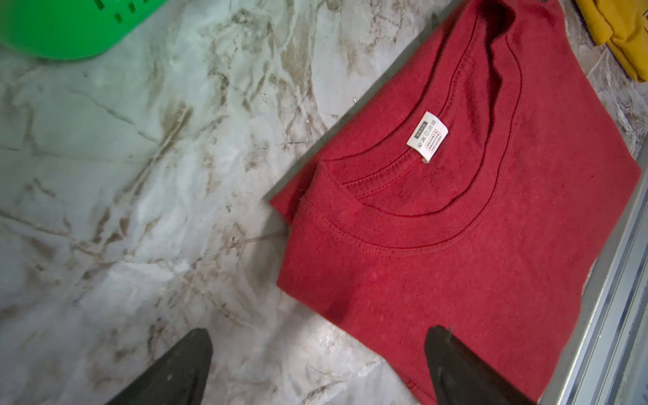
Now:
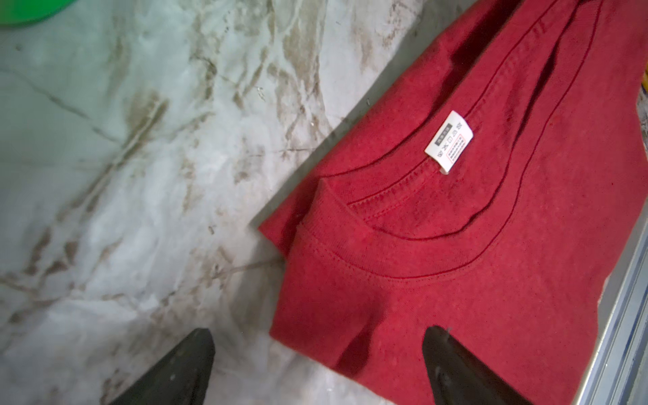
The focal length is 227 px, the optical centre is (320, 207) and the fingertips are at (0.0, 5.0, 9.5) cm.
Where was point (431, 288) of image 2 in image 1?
[415, 258]
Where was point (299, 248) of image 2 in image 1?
[301, 215]
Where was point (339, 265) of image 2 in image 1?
[334, 232]
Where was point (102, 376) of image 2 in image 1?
[149, 322]
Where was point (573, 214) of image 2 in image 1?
[552, 202]
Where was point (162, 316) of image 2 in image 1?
[192, 277]
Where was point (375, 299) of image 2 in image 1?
[365, 263]
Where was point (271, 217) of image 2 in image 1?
[278, 195]
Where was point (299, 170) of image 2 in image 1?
[299, 159]
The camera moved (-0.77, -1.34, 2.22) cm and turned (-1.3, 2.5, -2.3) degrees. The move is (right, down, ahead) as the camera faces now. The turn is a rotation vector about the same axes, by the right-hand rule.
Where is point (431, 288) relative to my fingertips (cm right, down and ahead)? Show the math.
In image 1: (415, 258)
Lens distortion: small
With the camera's turn undone = (415, 258) rotated by (1.3, -2.5, 2.3) degrees = (401, 255)
Disparity in y = 255 − 288 = -33 px
Pixels from centre = 255 − 207 = 48 px
Depth = (focal length × move down − pixels from centre × move ahead) / disparity = (227 × (-1.34) − 48 × 2.22) / (-33) = (-304.18 − 106.56) / (-33) = -410.74 / (-33) = 12.4 cm
Right of the camera ≈ 6.1 cm
Down from the camera ≈ 4.1 cm
From the fingertips = (right, down, depth) − fingertips = (6.1, 4.1, 12.4) − (0.0, 5.0, 9.5) = (6.1, -0.9, 2.9) cm
Between the fingers? no
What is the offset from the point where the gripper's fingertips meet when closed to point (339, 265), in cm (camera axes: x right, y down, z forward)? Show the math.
In image 1: (334, 232)
Lens distortion: small
With the camera's turn undone = (334, 232) rotated by (1.3, -2.5, 2.3) degrees = (323, 227)
Disparity in y = 227 − 265 = -38 px
Pixels from centre = 227 − 207 = 20 px
Depth = (focal length × move down − pixels from centre × move ahead) / disparity = (227 × (-1.34) − 20 × 2.22) / (-38) = (-304.18 − 44.4) / (-38) = -348.58 / (-38) = 9.2 cm
Right of the camera ≈ 0.7 cm
Down from the camera ≈ 2.2 cm
From the fingertips = (right, down, depth) − fingertips = (0.7, 2.2, 9.2) − (0.0, 5.0, 9.5) = (0.7, -2.8, -0.3) cm
Between the fingers? no
